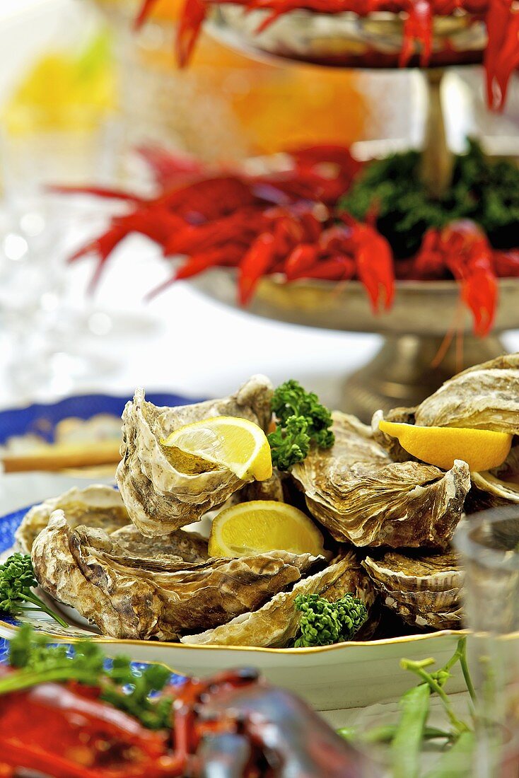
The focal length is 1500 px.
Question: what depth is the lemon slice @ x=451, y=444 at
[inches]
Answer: 25.3

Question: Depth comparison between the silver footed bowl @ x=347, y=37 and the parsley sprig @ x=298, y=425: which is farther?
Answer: silver footed bowl

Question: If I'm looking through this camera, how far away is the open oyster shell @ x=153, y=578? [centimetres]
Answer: 63.2

